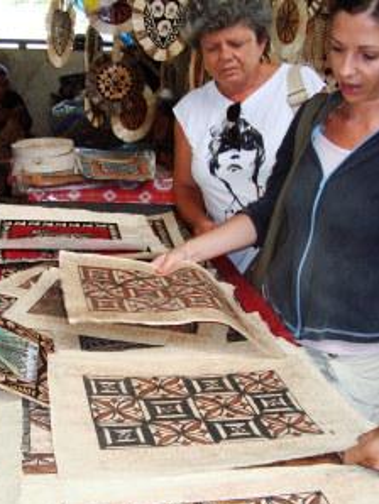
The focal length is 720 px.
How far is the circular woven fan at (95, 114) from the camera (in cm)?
320.8
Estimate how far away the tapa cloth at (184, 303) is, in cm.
128.5
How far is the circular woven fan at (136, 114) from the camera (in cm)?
312.5
